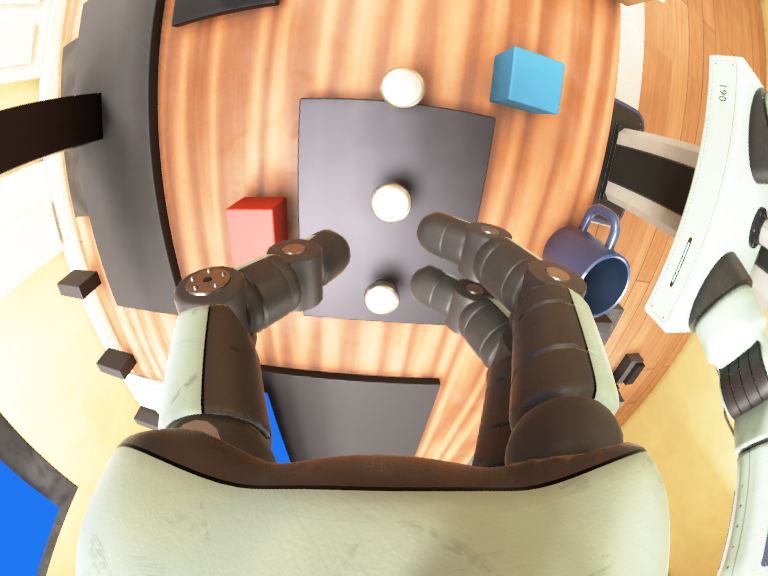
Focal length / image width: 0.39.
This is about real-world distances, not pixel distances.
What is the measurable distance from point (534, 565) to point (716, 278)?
0.60 meters

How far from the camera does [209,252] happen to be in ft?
1.04

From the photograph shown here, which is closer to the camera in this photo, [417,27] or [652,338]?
[417,27]

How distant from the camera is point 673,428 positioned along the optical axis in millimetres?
1622

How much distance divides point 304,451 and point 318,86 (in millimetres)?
608

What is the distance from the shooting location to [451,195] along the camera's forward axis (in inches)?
10.76

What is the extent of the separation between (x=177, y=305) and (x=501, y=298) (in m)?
0.11

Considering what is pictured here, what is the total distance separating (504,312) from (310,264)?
0.09 m

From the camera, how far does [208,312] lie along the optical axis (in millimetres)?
77

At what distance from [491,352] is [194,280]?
0.377 ft

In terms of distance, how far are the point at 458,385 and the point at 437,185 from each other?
0.31m

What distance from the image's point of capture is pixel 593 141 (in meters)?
0.25

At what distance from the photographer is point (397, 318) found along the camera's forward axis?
0.35m

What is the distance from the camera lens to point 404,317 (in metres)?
0.35

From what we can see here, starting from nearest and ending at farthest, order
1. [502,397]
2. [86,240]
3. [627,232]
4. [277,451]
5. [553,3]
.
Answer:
[502,397] → [553,3] → [86,240] → [277,451] → [627,232]

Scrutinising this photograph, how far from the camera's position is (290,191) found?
28.4cm

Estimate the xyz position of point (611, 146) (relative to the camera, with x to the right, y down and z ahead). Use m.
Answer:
(0.805, -0.501, 0.762)

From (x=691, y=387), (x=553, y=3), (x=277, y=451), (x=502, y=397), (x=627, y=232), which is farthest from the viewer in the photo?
(x=691, y=387)

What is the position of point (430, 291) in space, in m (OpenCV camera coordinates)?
(0.023, 0.002, 0.147)

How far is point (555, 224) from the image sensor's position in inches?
11.85

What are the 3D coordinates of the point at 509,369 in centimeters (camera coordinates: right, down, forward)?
(4.4, 2.8, 9.5)

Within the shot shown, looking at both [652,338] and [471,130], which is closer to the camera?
[471,130]

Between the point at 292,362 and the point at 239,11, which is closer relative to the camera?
the point at 239,11
